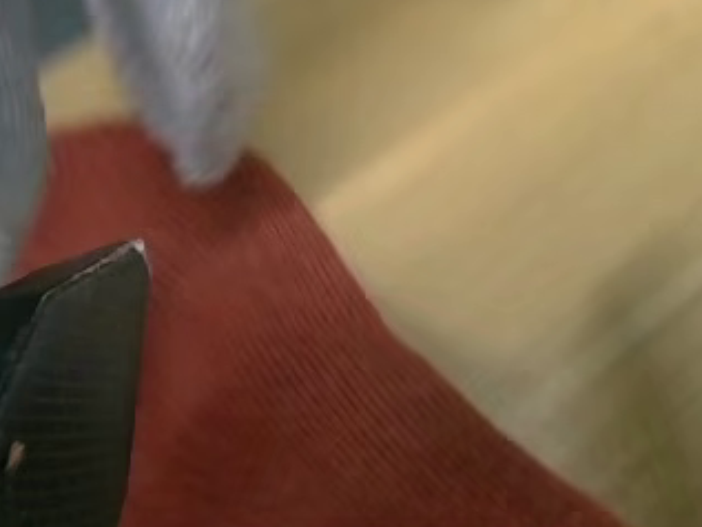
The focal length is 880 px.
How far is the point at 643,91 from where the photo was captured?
0.508 feet

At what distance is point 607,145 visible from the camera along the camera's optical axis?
15.0 centimetres

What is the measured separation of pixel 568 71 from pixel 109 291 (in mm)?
98

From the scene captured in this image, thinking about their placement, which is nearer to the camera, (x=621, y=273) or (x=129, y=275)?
(x=129, y=275)

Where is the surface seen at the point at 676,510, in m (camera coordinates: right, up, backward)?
(0.044, -0.034, -0.121)

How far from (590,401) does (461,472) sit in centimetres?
2.2

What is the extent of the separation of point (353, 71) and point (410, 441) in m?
0.067

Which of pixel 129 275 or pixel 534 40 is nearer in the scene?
pixel 129 275

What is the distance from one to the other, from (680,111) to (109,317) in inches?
4.29

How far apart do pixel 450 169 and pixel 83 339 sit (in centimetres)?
7.8

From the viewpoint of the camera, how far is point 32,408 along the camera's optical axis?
7.2 cm

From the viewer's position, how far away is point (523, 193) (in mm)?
145

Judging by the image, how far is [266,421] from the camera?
0.407 feet

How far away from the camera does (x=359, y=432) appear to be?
125 mm

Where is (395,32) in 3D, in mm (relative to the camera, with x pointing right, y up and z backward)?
(8, 43, -159)

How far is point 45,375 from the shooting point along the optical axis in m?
0.075

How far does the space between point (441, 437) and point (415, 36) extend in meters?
0.074

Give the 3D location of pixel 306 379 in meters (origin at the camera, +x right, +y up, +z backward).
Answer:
(-0.006, -0.017, -0.129)

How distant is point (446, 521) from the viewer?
11.8cm

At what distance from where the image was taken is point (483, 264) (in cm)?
13.8
